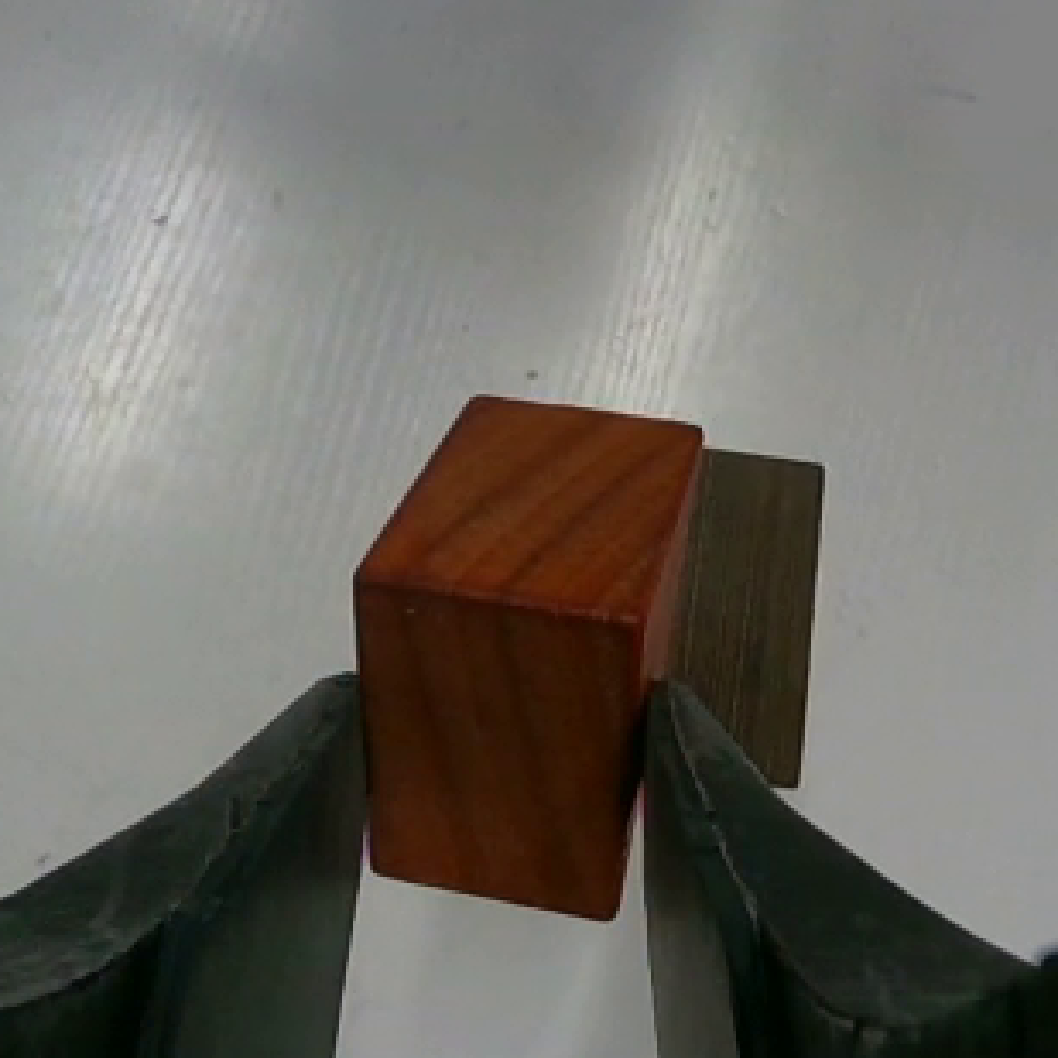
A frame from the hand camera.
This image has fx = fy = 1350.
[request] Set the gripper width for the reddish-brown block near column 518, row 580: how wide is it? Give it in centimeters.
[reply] 3.1 centimeters
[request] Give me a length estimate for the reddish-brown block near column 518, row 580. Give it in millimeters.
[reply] 57 millimeters
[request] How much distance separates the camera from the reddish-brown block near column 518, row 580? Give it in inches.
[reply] 5.2 inches
